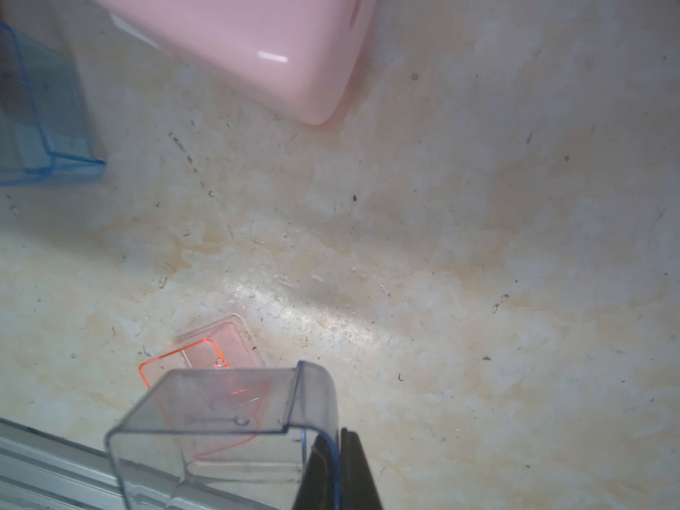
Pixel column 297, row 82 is 72 millimetres above the floor.
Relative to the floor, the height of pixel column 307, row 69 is 72 millimetres.
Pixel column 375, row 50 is 0 millimetres above the floor.
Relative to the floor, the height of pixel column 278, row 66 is 73 millimetres.
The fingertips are 79 millimetres off the floor.
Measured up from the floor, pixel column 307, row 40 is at 74 millimetres.
